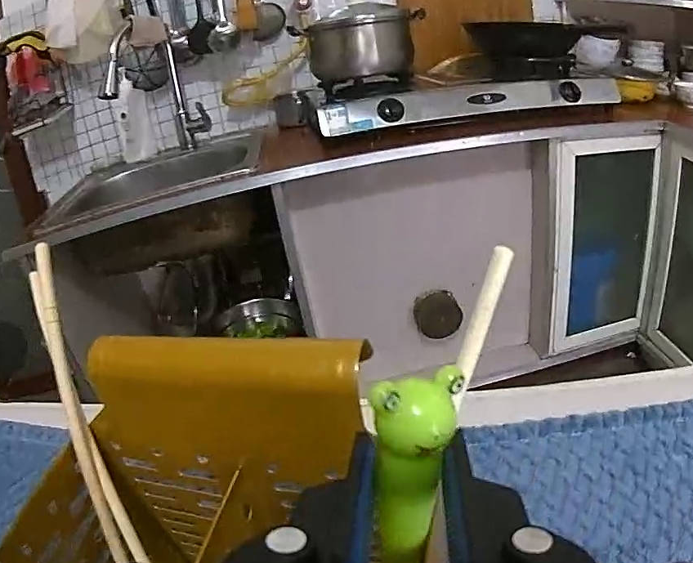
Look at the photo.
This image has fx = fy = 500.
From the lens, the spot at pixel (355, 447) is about 0.110 m away.
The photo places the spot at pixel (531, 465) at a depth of 0.278 m.
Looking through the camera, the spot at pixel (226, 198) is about 1.028 m away.
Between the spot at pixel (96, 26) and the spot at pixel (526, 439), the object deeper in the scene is the spot at pixel (96, 26).
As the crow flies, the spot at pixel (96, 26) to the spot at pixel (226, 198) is 0.662 m.
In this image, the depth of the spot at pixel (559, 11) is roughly 1.367 m.
